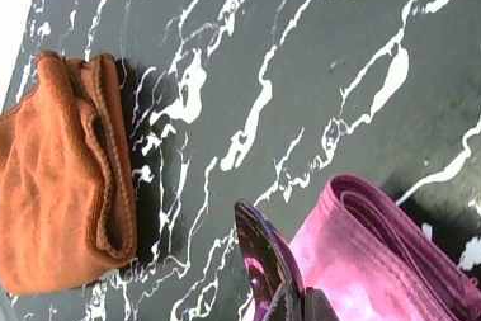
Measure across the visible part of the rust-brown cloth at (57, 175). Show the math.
True size ≈ 15.4 cm
Edges: (42, 52), (72, 287)
Apparent size = √((72 − 42)² + (287 − 52)²) = 237 px
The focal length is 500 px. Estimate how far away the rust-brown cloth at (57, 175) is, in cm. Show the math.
Depth = focal length × true size / apparent size = 500 × 15.4 / 237 = 32.5 cm
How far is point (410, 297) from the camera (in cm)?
15.5
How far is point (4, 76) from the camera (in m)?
0.456
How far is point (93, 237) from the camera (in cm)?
29.4
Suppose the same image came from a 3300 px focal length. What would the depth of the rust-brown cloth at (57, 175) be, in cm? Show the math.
Depth = focal length × true size / apparent size = 3300 × 15.4 / 237 = 214.4 cm
